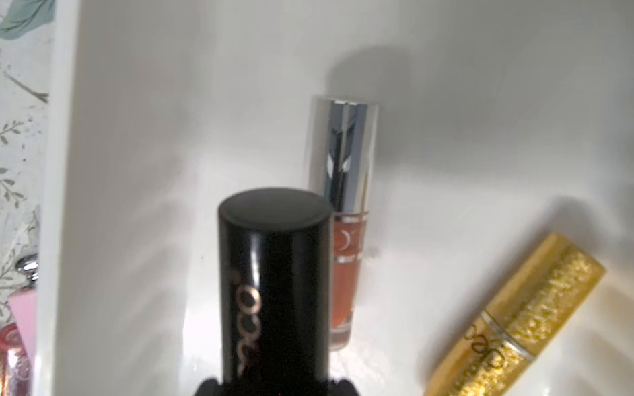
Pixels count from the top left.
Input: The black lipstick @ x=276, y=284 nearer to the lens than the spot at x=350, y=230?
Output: yep
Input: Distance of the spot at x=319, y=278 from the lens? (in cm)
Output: 7.9 cm
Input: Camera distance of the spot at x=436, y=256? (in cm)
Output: 16.3 cm
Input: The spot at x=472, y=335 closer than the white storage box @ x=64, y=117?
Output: nope
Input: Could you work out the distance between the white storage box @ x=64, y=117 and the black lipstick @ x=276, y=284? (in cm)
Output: 5.9 cm
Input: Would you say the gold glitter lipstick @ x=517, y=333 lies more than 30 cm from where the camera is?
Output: nope
